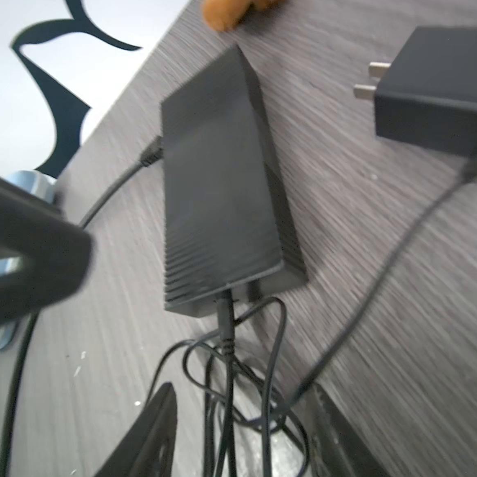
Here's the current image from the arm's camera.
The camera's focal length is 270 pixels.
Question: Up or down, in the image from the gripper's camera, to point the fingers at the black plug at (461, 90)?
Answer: Up

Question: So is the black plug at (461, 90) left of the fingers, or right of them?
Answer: Right

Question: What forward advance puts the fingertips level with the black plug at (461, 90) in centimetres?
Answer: About 4.4 centimetres

